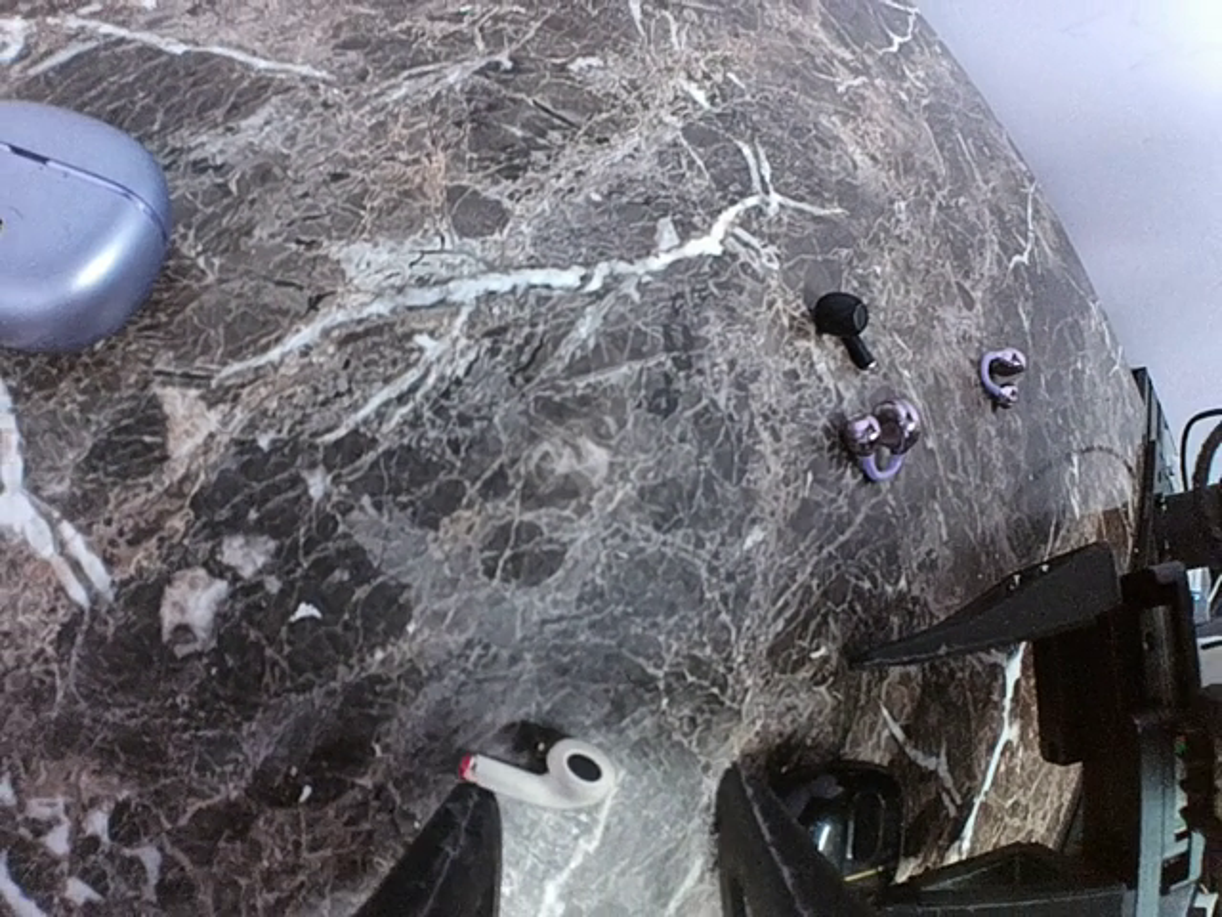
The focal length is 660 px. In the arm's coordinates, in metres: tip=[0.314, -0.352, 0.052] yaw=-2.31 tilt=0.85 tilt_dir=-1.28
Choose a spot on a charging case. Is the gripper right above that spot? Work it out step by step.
Charging case: pixel (83, 190)
Spot straight below the gripper: (520, 773)
Error right in the picture ~ -0.098 m
Error up in the picture ~ 0.097 m
Picture right, in the arm's axes = (cos(yaw), sin(yaw)) = (cos(-2.31), sin(-2.31)) = (-0.674, -0.739)
Picture up, in the arm's axes = (-sin(yaw), cos(yaw)) = (0.739, -0.674)
Move = error right * picture right + error up * picture up = -0.098 * (-0.674, -0.739) + 0.097 * (0.739, -0.674) = (0.138, 0.007) m
Goal = tip + move = (0.314, -0.352) + (0.138, 0.007) = (0.452, -0.345) m
Distance to move = sqrt(0.138**2 + 0.007**2) = 0.138 m
Lined up (within 0.02 m)? 0.138 >= 0.02, so no
